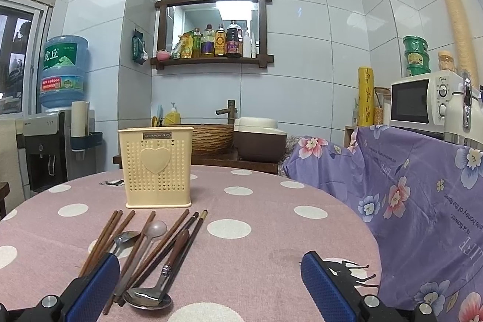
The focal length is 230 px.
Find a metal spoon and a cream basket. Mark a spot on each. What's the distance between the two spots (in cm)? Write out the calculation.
Metal spoon: at (154, 230), depth ~ 33.0 cm
Cream basket: at (154, 155), depth ~ 40.8 cm
Difference across the image ~ 12.6 cm
Depth difference = 40.8 - 33.0 = 7.8 cm
Distance = sqrt(difference across the image**2 + depth difference**2) = sqrt(12.6**2 + 7.8**2) = 14.8 cm
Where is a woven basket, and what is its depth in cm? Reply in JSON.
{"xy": [209, 138], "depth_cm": 101.2}
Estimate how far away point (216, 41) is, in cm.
115.0
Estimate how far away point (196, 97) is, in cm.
135.2
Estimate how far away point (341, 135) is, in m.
1.25
